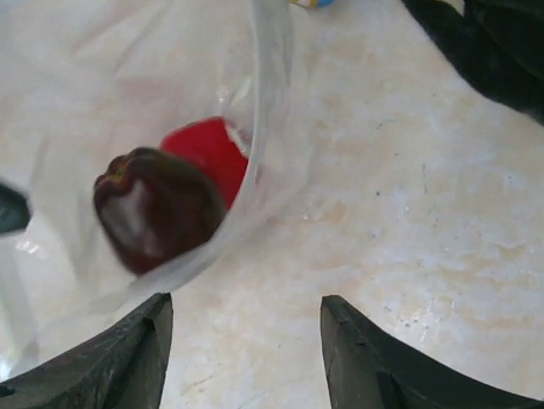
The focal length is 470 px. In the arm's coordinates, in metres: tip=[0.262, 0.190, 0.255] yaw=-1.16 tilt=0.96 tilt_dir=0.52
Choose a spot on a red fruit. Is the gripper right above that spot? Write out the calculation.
Red fruit: at (159, 208)
Spot straight below the gripper: (291, 283)
Offset right in the picture ~ -0.063 m
Offset up in the picture ~ 0.043 m
Picture right, in the arm's axes = (cos(yaw), sin(yaw)) = (cos(-1.16), sin(-1.16)) = (0.399, -0.917)
Picture up, in the arm's axes = (-sin(yaw), cos(yaw)) = (0.917, 0.399)
Move = offset right * picture right + offset up * picture up = -0.063 * (0.399, -0.917) + 0.043 * (0.917, 0.399) = (0.014, 0.075) m
Goal = tip + move = (0.262, 0.190) + (0.014, 0.075) = (0.276, 0.265) m
Length of the move = sqrt(0.014**2 + 0.075**2) = 0.076 m
Lined up (within 0.02 m)? 0.076 >= 0.02, so no
